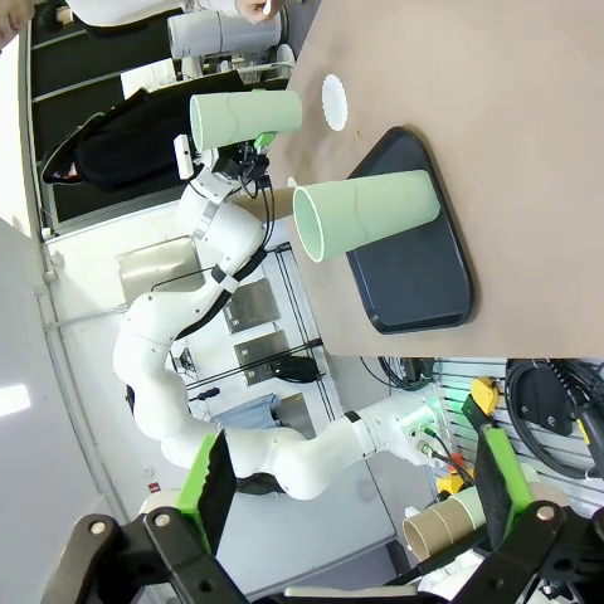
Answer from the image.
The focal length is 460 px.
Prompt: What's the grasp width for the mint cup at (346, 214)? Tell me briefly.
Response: 2.8 in

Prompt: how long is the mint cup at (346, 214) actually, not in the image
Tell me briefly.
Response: Around 6.6 in long.

